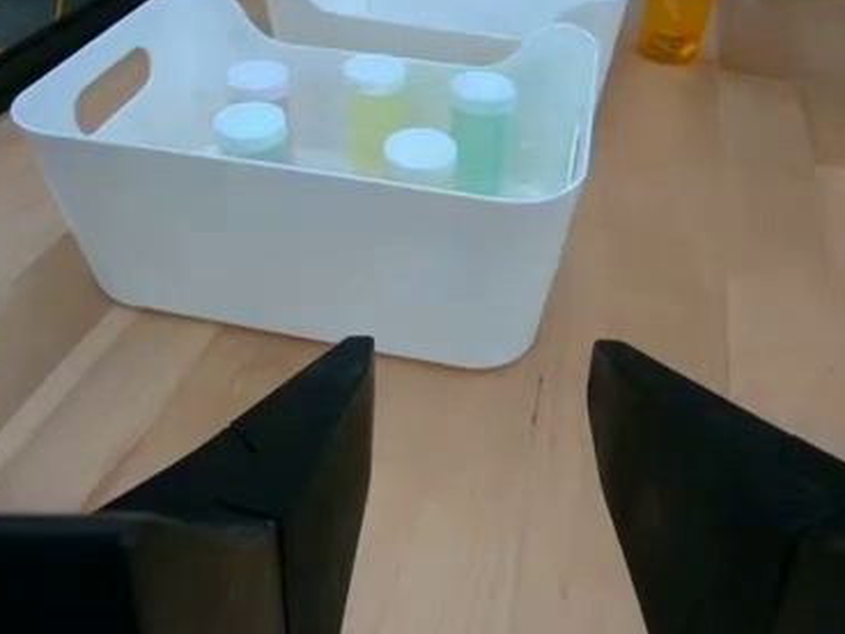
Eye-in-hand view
Query: Is the robot's tool lined up with the bins at (446,297), allowing 18 millimetres of error?
Result: nope
Query: Along the approach axis only, how far from the fingertips to the bins at (446,297)? No need to be exact. Don't use digits.
Result: one hundred twenty-seven millimetres
